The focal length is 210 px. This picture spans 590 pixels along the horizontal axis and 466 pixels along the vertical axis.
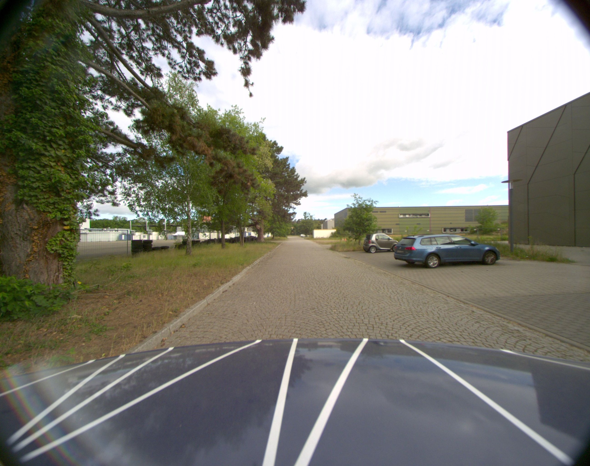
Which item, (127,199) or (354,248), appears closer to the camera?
(127,199)

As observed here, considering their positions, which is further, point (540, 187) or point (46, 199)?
point (540, 187)

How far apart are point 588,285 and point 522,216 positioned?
15.5 m

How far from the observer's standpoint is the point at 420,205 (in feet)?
236

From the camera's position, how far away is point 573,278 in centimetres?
673

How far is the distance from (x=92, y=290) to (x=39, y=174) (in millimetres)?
2944

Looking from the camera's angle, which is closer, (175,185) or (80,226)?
(80,226)

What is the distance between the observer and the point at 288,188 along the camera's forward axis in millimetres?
23770

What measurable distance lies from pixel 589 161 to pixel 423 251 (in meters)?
14.8

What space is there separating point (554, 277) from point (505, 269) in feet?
5.31

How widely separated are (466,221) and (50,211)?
93.6m

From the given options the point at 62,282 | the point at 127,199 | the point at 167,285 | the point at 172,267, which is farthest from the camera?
the point at 127,199

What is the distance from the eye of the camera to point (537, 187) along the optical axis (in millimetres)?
16028

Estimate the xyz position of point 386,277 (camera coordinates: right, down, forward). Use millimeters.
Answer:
(3632, 1678, 8300)

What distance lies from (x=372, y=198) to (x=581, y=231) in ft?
44.2

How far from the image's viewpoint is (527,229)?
16.8m

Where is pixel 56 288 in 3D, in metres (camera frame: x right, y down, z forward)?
(-4.15, 0.93, 3.59)

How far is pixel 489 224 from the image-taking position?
54.4m

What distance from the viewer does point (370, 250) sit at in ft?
54.1

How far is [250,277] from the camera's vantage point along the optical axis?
8800mm

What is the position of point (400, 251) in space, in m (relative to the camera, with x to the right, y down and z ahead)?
(4.95, 0.77, 9.81)

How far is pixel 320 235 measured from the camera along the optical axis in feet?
190

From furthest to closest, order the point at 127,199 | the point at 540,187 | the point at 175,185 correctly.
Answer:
1. the point at 540,187
2. the point at 175,185
3. the point at 127,199
